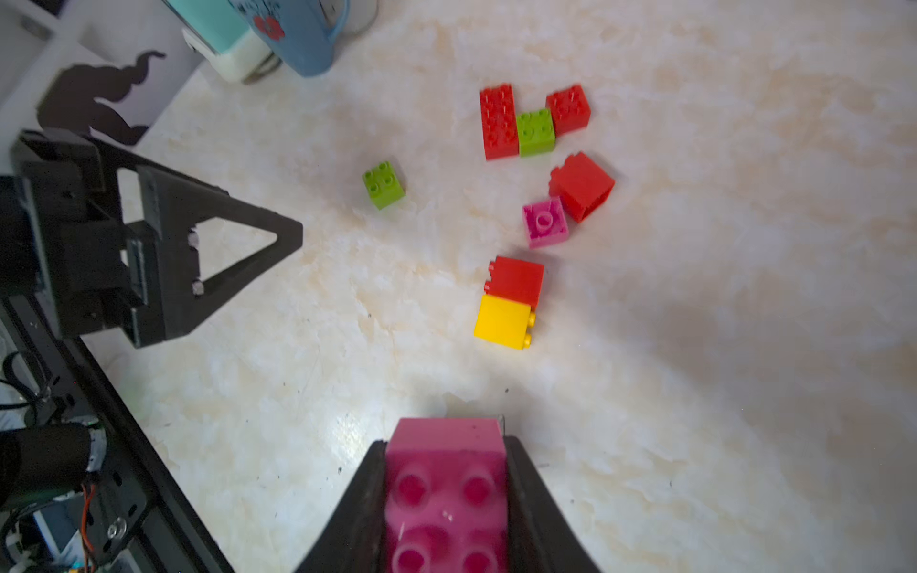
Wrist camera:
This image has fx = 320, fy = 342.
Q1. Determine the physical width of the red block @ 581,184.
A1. 4.3 centimetres

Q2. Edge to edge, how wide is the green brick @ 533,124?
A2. 3.2 centimetres

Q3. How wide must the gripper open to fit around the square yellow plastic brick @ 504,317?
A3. 3.8 centimetres

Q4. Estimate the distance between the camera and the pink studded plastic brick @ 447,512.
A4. 7.6 centimetres

